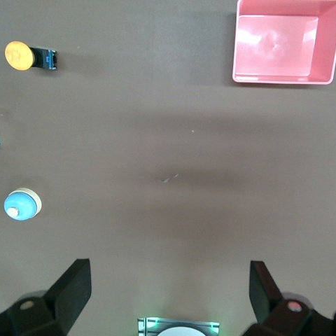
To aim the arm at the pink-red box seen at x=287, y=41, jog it 0.169 metres right and 0.232 metres up.
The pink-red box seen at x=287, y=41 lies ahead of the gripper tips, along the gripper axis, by 0.297 metres.
